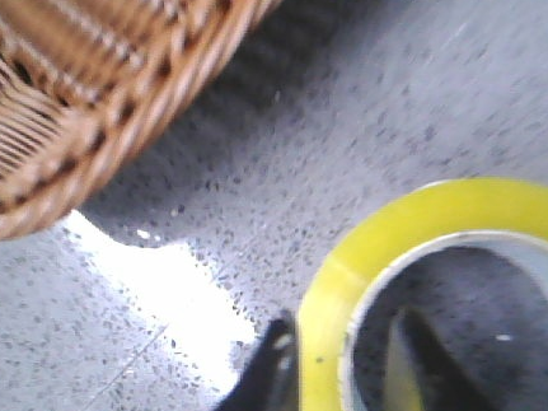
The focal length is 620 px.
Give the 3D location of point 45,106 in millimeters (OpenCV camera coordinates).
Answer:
(-77, -34, 219)

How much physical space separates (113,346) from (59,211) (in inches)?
3.10

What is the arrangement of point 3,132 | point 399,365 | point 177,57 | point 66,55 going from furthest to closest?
point 66,55
point 3,132
point 177,57
point 399,365

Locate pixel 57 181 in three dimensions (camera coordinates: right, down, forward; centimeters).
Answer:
(-5.5, -0.6, 16.5)

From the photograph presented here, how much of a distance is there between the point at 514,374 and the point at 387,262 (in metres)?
0.074

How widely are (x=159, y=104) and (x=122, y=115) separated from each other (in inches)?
0.40

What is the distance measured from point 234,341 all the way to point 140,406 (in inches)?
1.55

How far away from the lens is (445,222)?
17.3 centimetres

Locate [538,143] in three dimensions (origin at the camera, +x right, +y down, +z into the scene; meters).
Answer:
(0.094, -0.022, 0.215)

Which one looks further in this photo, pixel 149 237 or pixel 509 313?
pixel 149 237

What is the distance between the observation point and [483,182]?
17.3cm

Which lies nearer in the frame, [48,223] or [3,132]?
[48,223]

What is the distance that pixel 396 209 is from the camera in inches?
6.88

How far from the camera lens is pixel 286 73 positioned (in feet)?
0.751

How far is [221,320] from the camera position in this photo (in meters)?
0.225

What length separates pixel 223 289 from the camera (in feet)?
0.741

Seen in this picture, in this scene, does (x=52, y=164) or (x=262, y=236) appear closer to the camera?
(x=52, y=164)

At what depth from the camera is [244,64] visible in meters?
0.231

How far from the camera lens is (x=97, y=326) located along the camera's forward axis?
231 millimetres

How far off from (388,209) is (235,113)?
80 millimetres

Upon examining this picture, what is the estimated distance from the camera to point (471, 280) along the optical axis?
0.214 m

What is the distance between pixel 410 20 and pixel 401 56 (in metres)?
0.014

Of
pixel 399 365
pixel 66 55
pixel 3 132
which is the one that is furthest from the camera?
pixel 66 55
